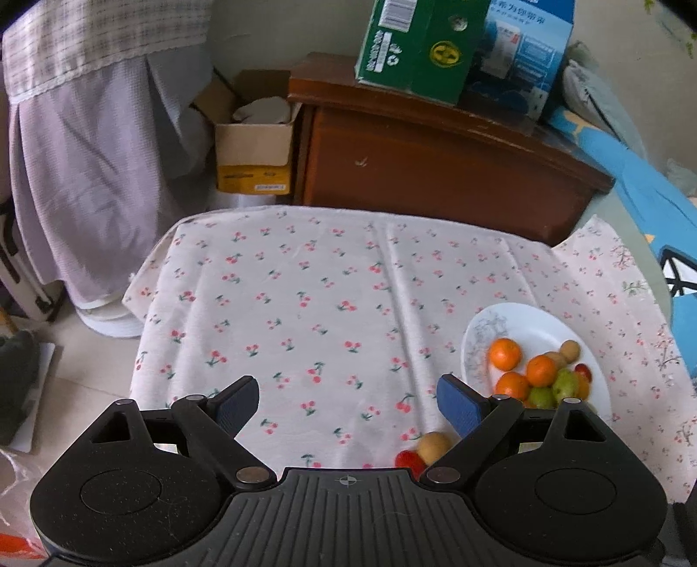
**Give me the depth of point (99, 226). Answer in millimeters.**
I'd say 389 millimeters.

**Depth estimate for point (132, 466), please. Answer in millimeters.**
Close to 52 millimeters.

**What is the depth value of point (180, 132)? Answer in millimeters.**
375 millimeters, roughly.

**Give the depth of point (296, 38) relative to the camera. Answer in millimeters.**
Around 531 millimeters.

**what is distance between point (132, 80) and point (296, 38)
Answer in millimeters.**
My estimate is 419 millimeters.

